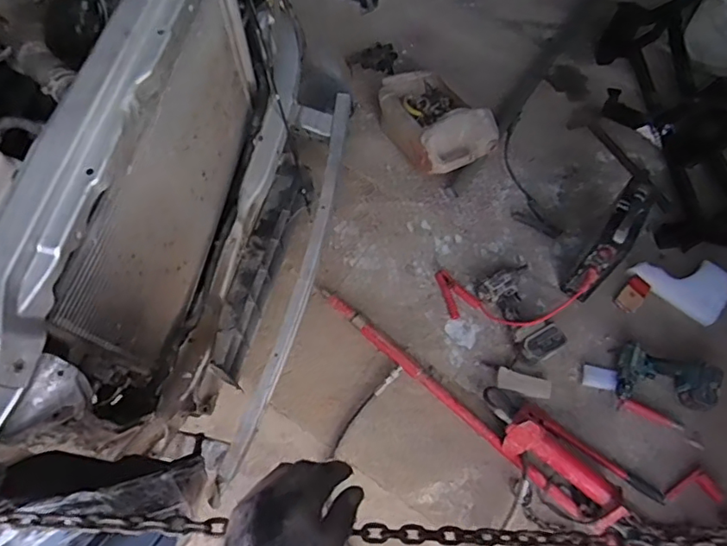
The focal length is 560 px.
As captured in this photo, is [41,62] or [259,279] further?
[259,279]

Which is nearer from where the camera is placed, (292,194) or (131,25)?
(131,25)

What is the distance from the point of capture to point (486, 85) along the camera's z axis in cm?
188.5

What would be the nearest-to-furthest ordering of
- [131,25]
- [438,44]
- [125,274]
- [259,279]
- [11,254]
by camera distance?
[11,254]
[131,25]
[125,274]
[259,279]
[438,44]

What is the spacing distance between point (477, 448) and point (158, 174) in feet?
3.185

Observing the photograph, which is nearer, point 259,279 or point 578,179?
point 259,279

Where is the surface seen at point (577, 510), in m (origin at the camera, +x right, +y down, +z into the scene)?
(0.492, 0.546, 1.281)

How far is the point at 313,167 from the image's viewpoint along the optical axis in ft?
5.247

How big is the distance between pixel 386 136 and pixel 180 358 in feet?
3.373

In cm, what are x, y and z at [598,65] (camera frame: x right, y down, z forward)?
(80.6, -71.2, 190.7)

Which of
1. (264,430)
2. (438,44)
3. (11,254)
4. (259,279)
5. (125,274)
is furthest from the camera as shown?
(438,44)

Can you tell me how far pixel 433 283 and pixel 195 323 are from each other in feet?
2.410

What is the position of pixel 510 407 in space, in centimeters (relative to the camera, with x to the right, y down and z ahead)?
(36.3, 33.1, 137.1)

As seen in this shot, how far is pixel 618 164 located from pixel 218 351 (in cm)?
133.8

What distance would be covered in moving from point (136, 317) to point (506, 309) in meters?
0.947

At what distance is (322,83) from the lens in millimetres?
1574

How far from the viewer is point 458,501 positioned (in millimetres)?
1318

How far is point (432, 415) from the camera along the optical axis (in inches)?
54.47

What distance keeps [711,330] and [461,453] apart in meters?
0.746

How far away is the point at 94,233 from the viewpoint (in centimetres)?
68.7

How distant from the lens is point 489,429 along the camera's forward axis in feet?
4.458

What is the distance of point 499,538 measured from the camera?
0.557 meters

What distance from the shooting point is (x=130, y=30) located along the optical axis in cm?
68.9
